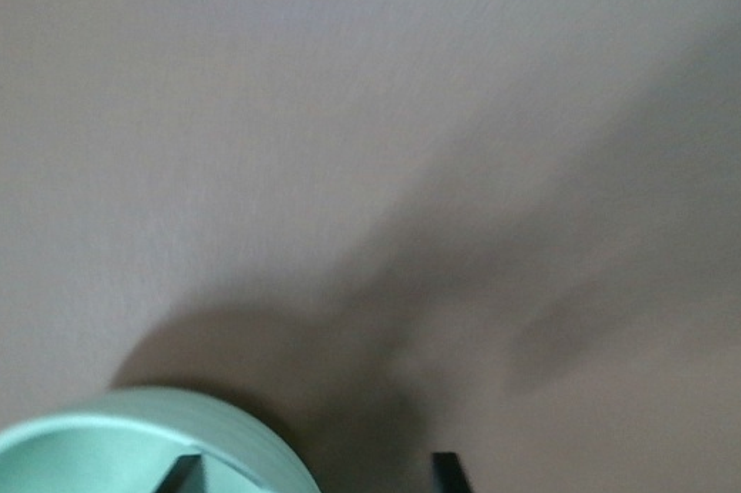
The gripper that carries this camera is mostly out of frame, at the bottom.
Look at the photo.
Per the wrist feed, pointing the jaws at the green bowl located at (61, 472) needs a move down.
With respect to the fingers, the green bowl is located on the left.
